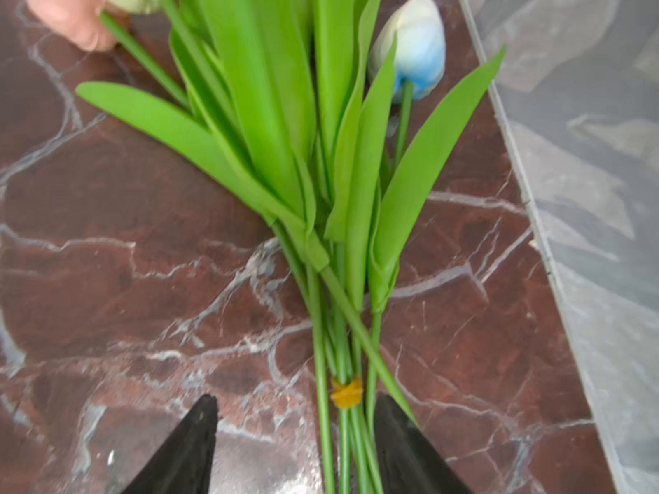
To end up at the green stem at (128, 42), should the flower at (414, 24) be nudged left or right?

left

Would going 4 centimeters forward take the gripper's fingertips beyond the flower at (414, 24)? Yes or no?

no

